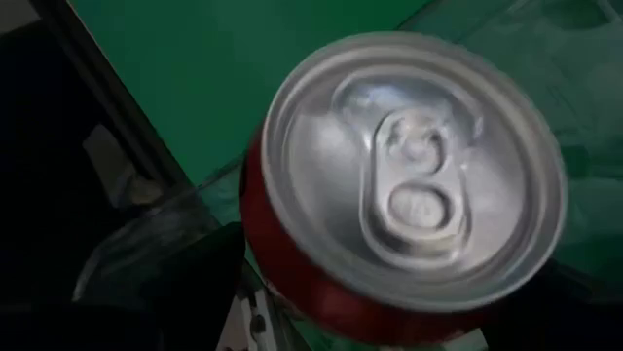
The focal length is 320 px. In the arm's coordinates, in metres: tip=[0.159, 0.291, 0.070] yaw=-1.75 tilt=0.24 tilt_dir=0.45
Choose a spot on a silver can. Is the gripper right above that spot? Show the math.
Silver can: pixel (416, 183)
Where the gripper would land: (351, 191)
Gap right in the picture ≈ 0.017 m
Gap up in the picture ≈ 0.023 m
Picture right, in the arm's axes = (cos(yaw), sin(yaw)) = (cos(-1.75), sin(-1.75)) = (-0.178, -0.984)
Picture up, in the arm's axes = (-sin(yaw), cos(yaw)) = (0.984, -0.178)
Move = gap right × picture right + gap up × picture up = 0.017 × (-0.178, -0.984) + 0.023 × (0.984, -0.178) = (0.020, -0.021) m
New position = tip + move = (0.159, 0.291) + (0.020, -0.021) = (0.179, 0.270) m
Distance to move = √(0.020² + (-0.021)²) = 0.029 m
Lined up (within 0.02 m)? 0.029 ≥ 0.02, so no
